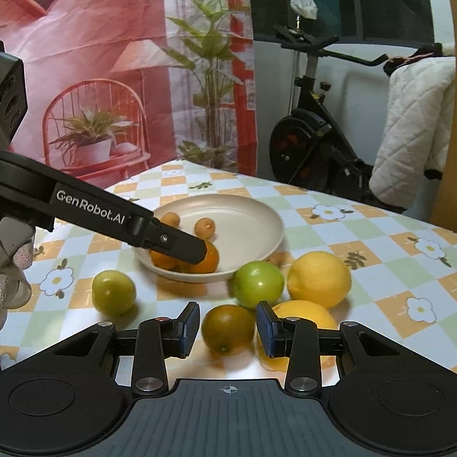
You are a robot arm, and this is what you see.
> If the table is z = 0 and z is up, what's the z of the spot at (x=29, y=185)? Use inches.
6.8 inches
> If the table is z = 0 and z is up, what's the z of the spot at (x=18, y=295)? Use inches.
4.3 inches
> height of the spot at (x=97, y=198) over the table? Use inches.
6.2 inches
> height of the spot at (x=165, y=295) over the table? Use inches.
0.0 inches
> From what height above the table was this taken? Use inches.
7.7 inches
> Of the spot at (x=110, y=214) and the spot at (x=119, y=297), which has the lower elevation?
The spot at (x=119, y=297)
